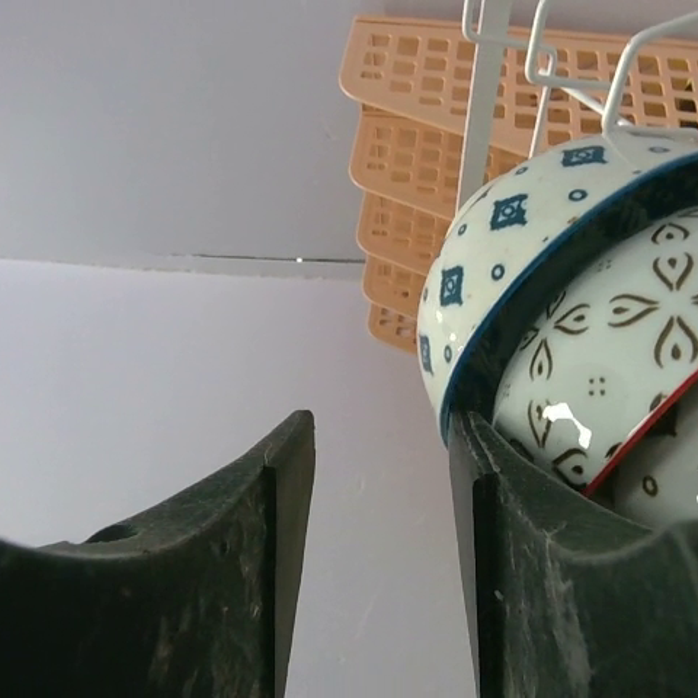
If air were blown at the red-rimmed bowl at (639, 336) from the outside inward toward the photo's middle, which way would the red-rimmed bowl at (639, 336) be pushed, right or left? left
Where, right or left, would the blue-rimmed bowl at (524, 249) be in a top-bottom flipped copy of the picture? right
If this photo were cropped to just its left half, would most of the blue-rimmed bowl at (524, 249) survive the crop? no
